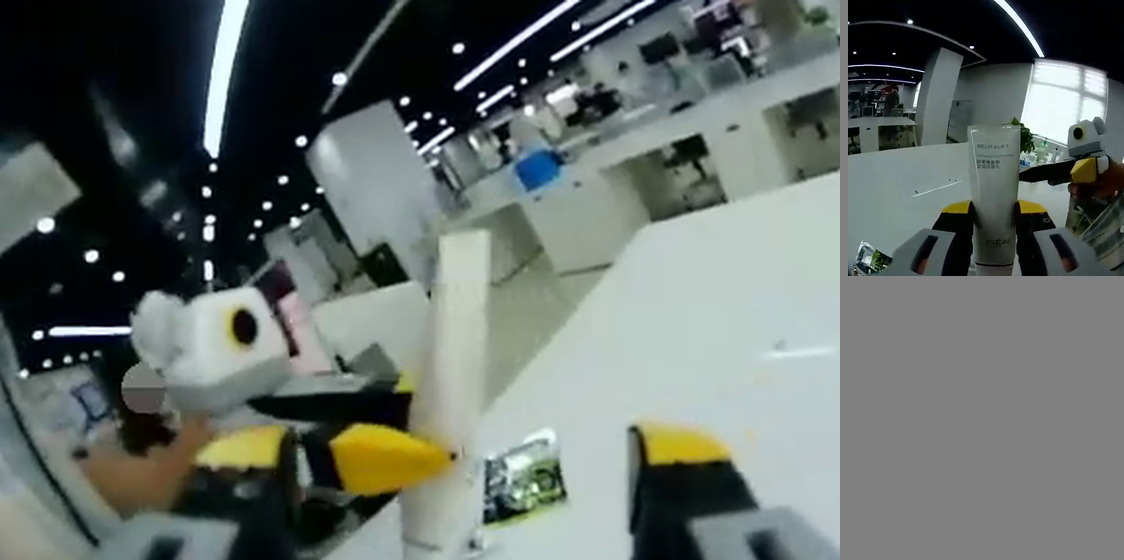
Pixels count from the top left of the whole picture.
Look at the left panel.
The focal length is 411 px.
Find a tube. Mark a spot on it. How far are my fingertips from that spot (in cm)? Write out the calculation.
Where the fingertips would meet: pixel (496, 416), depth ≈ 12.8 cm
Tube: pixel (452, 351), depth ≈ 15.6 cm
Ahead = object depth − fingertip depth = 15.6 − 12.8 = 2.8 cm
Right of the fingertips ≈ -1.5 cm
Down from the fingertips ≈ -1.6 cm
Distance = √(ahead² + right² + down²) = √(2.8² + (-1.5)² + (-1.6)²) = 3.6 cm
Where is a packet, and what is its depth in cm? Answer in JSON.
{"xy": [524, 478], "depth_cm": 48.1}
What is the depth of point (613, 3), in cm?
439.0
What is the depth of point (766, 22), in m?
2.300
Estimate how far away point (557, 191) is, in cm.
285.9
